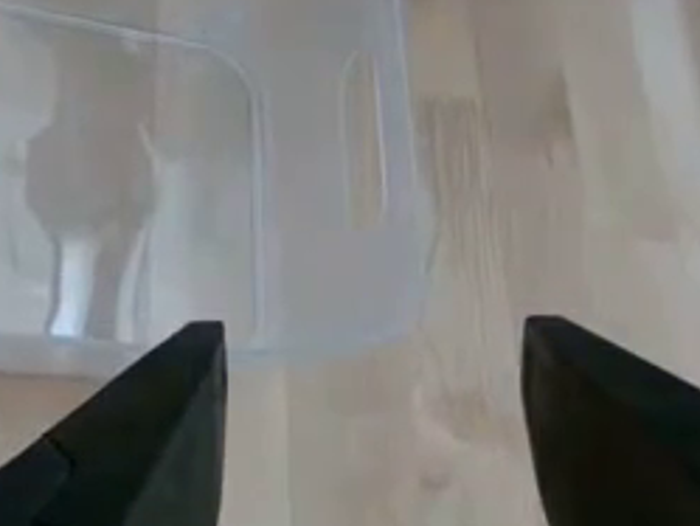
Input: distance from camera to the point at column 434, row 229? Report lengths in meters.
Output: It's about 0.350 meters away.
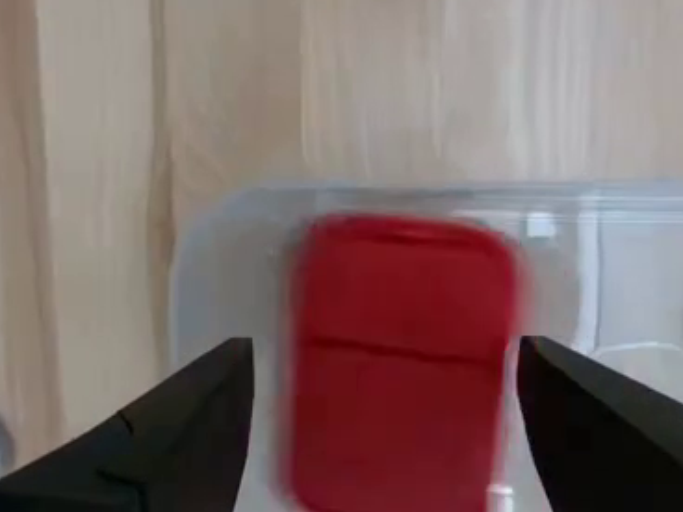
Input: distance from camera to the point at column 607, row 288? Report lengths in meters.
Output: It's about 0.199 meters away.
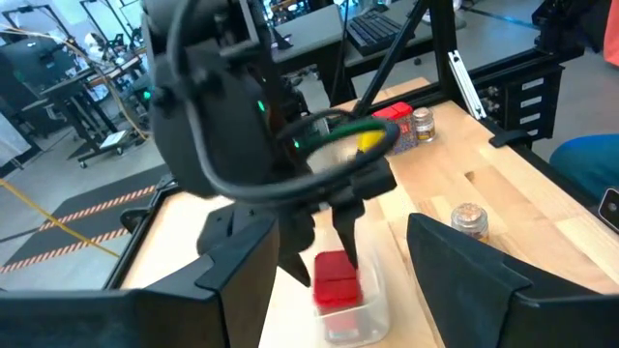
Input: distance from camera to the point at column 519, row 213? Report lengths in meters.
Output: It's about 0.412 meters away.
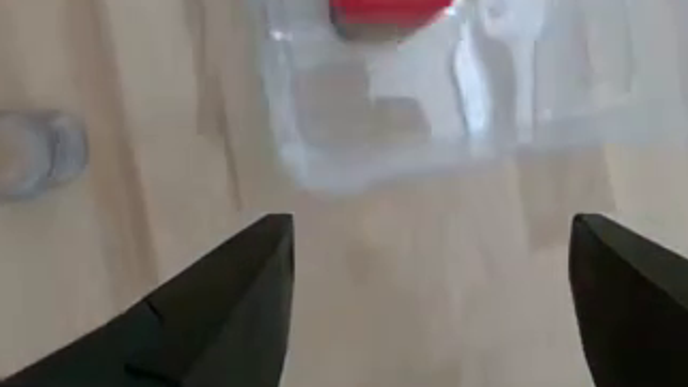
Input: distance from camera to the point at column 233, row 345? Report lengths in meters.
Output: It's about 0.073 meters away.
